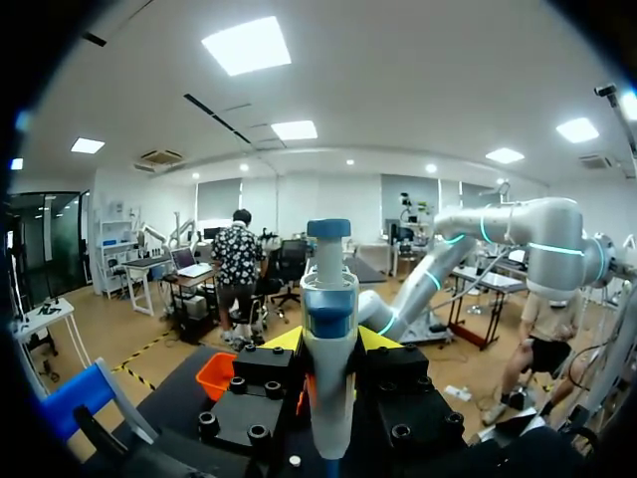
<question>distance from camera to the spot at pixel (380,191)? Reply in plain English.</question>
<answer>The depth of the spot at pixel (380,191) is 5.05 meters.</answer>
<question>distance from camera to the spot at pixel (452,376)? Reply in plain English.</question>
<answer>The depth of the spot at pixel (452,376) is 1.35 meters.</answer>
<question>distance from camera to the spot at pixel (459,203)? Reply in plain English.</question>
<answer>The depth of the spot at pixel (459,203) is 5.00 meters.</answer>
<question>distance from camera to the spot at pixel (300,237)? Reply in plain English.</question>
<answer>The depth of the spot at pixel (300,237) is 4.47 meters.</answer>
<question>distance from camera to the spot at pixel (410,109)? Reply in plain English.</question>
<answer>The depth of the spot at pixel (410,109) is 1.98 meters.</answer>
